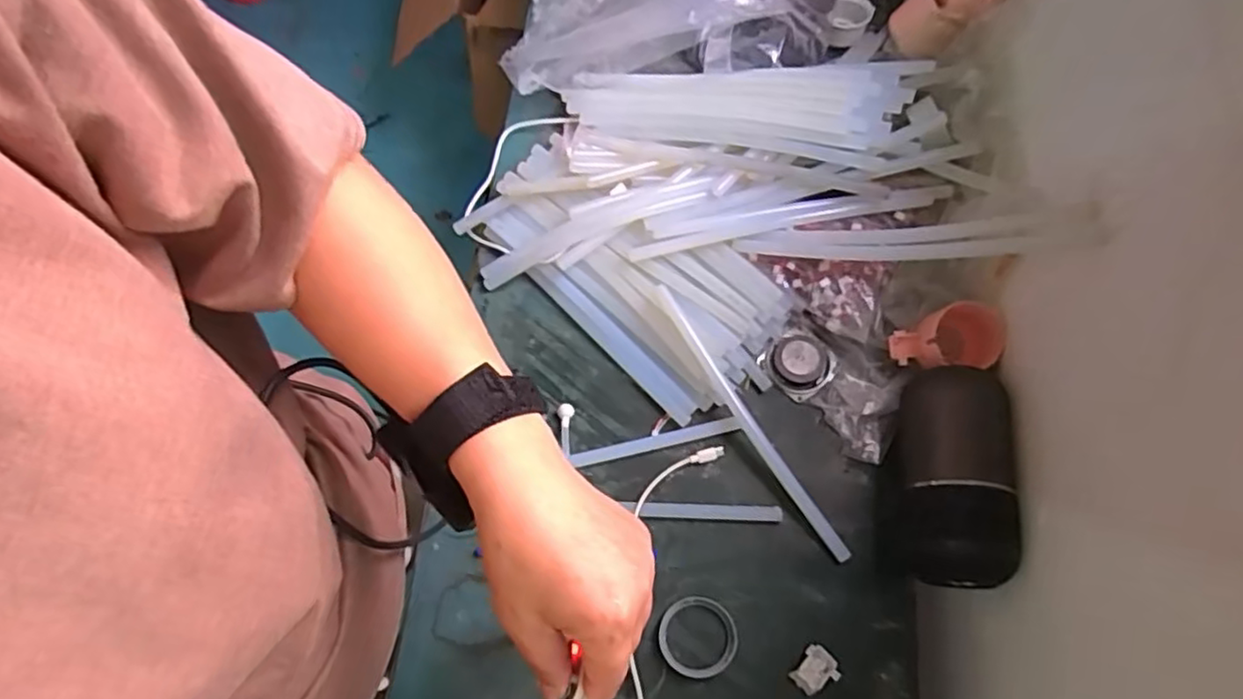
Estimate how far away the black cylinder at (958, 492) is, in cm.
51.5
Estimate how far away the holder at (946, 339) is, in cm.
56.1
